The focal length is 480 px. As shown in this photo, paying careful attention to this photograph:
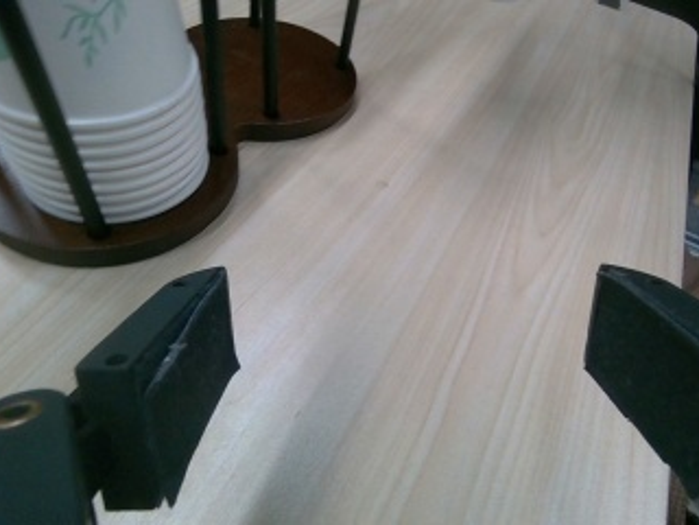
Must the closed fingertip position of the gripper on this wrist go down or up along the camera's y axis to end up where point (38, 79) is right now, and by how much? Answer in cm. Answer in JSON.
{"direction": "up", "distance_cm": 5.4}

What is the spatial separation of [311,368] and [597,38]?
37.8cm

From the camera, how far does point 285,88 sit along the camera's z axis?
0.836ft

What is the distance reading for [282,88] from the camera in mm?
255

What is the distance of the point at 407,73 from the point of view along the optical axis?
0.303 meters

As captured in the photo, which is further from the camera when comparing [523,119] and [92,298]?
[523,119]

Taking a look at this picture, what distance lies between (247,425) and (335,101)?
173 millimetres

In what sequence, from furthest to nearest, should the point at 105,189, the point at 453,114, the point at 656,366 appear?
the point at 453,114 > the point at 105,189 > the point at 656,366

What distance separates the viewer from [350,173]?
236mm

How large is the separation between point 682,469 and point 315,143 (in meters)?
0.213

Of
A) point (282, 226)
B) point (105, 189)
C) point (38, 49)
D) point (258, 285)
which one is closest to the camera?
point (38, 49)

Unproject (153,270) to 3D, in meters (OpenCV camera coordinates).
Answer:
(-0.075, 0.003, 0.185)

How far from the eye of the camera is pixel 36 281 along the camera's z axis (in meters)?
0.176

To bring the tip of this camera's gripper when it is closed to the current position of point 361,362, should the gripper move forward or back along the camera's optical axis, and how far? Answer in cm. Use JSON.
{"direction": "forward", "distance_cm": 6.1}

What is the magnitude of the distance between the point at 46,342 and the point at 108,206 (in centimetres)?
5.1

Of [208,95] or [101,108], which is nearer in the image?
[101,108]

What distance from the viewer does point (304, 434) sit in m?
0.155

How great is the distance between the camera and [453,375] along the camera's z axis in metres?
0.176

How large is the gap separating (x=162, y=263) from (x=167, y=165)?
38mm

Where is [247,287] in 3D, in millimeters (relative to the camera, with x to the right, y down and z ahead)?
(-40, 10, 187)

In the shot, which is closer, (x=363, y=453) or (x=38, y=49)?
(x=38, y=49)

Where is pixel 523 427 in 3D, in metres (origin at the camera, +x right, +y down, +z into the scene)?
(0.062, 0.059, 0.167)

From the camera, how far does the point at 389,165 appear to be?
0.245 meters

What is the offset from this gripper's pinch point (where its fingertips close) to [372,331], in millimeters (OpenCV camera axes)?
(-4, 19, 69)

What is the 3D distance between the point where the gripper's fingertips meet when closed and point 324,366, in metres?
0.069

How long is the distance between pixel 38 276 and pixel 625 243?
26.1 centimetres

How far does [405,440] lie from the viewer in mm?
158
